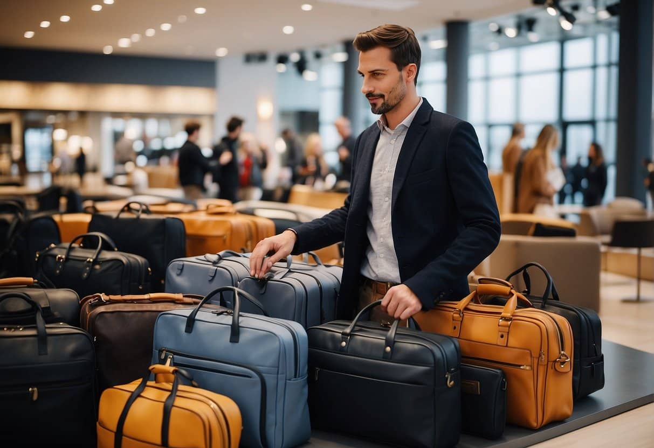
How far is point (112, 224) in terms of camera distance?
4.30 m

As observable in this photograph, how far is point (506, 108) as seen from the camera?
1925cm

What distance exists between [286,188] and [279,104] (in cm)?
1610

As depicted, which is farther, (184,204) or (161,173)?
(161,173)

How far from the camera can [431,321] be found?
107 inches

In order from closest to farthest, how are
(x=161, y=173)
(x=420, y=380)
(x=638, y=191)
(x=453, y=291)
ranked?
1. (x=420, y=380)
2. (x=453, y=291)
3. (x=638, y=191)
4. (x=161, y=173)

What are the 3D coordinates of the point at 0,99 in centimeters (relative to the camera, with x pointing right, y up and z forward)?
(-761, 291, 1625)

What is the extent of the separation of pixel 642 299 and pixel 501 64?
13.7m

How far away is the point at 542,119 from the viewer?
1819cm

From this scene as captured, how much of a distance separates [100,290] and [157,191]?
27.1 ft

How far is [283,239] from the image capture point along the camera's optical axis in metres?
2.69

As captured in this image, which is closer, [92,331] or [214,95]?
[92,331]

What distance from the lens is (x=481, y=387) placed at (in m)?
2.58

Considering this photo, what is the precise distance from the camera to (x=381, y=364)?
2.41 m

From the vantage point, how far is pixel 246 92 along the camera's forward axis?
19.3 m

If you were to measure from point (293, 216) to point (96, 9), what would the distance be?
7420 mm

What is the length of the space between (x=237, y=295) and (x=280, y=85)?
2309cm

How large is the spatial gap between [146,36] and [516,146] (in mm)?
8352

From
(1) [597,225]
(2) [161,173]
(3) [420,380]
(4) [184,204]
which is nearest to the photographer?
(3) [420,380]

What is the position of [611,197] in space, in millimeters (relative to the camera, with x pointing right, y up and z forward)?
(6981, 656, 17109)

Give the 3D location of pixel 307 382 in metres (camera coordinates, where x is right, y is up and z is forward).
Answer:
(-0.07, -0.59, 2.61)

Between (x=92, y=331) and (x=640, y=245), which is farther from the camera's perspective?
(x=640, y=245)

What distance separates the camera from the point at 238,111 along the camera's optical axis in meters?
19.2
